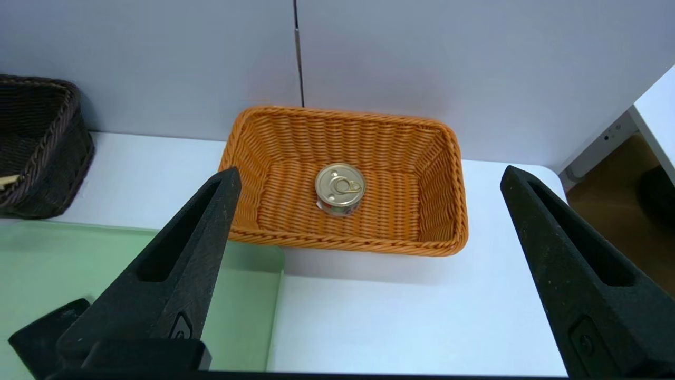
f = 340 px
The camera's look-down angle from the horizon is 58 degrees.
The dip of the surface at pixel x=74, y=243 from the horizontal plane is 1 degree.
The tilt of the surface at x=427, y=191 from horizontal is 70 degrees.
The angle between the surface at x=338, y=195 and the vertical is 87 degrees.
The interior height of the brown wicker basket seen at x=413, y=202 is 79mm.
